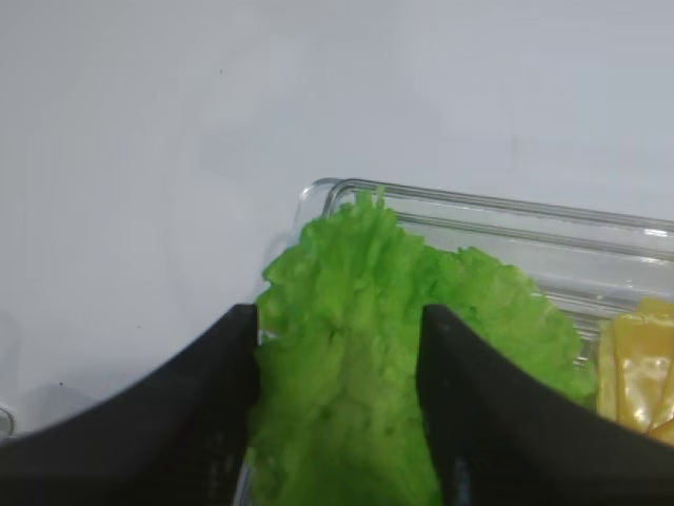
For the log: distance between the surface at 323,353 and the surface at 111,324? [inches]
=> 6 in
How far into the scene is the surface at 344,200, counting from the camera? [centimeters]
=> 17 cm
